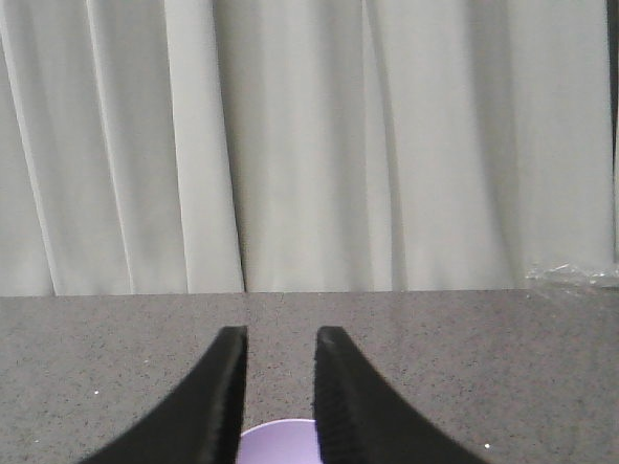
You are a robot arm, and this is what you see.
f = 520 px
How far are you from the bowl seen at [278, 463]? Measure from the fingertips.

~0.354 metres

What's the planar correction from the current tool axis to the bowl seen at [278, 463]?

left: 0.001 metres / down: 0.261 metres

